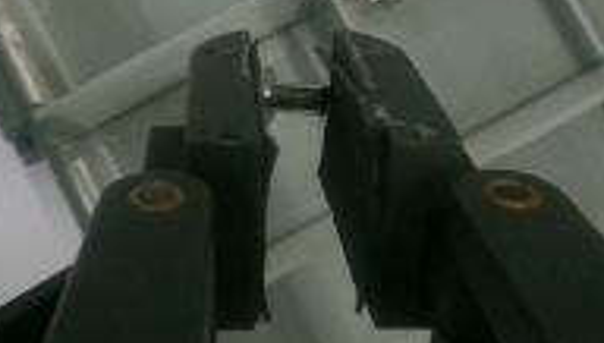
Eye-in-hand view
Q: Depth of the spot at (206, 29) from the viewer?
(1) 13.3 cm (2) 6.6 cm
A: (1) 13.3 cm
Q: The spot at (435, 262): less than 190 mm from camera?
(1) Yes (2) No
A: (1) Yes
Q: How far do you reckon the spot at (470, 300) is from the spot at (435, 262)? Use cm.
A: 0.8 cm
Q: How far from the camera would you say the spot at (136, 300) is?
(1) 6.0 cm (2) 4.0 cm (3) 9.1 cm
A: (1) 6.0 cm
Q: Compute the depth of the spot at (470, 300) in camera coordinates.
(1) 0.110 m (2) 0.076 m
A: (2) 0.076 m
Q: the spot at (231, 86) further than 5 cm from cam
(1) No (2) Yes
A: (2) Yes
